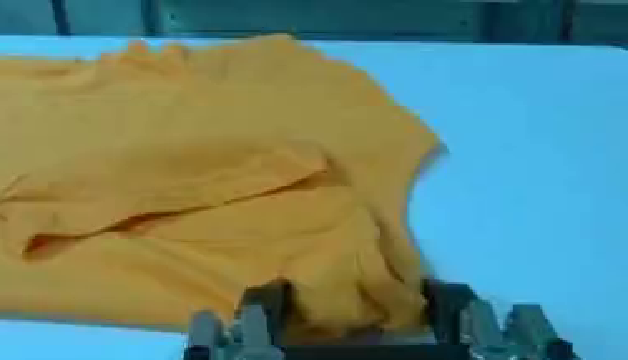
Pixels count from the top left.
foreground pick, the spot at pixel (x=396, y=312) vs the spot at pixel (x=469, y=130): spot at pixel (x=396, y=312)
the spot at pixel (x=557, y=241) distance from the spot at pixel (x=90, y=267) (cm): 23.8
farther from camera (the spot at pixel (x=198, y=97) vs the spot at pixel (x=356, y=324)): spot at pixel (x=198, y=97)
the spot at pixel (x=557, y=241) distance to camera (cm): 29.7
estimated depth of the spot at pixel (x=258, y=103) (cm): 39.7
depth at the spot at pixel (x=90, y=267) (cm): 24.4
